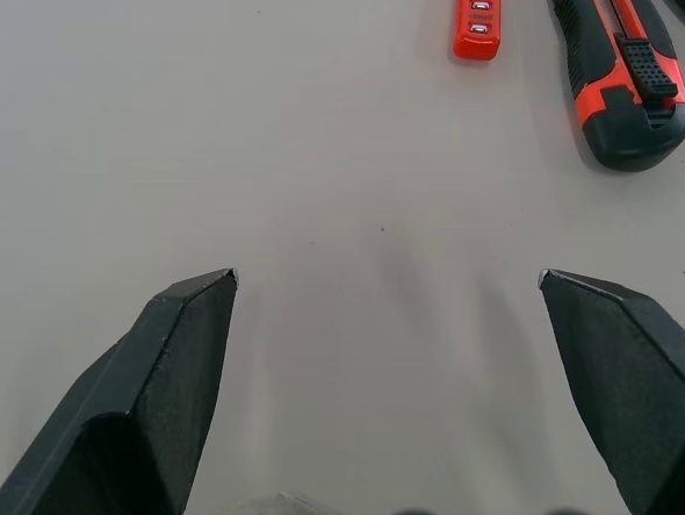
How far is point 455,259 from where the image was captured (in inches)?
5.77

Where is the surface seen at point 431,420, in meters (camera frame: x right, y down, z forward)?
(0.025, 0.046, 0.128)

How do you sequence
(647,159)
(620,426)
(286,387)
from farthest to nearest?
(647,159)
(286,387)
(620,426)

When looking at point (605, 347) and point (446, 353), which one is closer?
point (605, 347)

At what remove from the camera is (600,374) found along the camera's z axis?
0.078 metres

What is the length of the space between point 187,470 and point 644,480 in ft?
0.230

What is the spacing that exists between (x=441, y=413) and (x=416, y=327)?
2.6cm

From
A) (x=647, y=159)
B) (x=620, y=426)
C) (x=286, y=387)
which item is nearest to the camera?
(x=620, y=426)

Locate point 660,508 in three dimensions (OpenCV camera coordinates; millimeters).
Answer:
(45, 36, 63)

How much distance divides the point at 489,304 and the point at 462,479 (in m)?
0.051

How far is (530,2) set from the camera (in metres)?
0.190

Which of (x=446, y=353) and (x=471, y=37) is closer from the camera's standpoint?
(x=446, y=353)

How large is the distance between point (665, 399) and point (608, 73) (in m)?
0.139

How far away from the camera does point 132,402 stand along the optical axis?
2.33 inches

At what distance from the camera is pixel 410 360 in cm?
13.5

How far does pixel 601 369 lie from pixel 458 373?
2.30 inches

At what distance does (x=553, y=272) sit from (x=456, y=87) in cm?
10.0

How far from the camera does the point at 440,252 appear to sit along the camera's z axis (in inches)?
5.81

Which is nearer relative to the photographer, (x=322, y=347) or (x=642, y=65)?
(x=322, y=347)

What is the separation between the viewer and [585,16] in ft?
0.563

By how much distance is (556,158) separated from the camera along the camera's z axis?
6.35 inches

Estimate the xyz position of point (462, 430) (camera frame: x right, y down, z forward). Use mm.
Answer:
(34, 49, 127)

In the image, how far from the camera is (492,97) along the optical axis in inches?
6.75
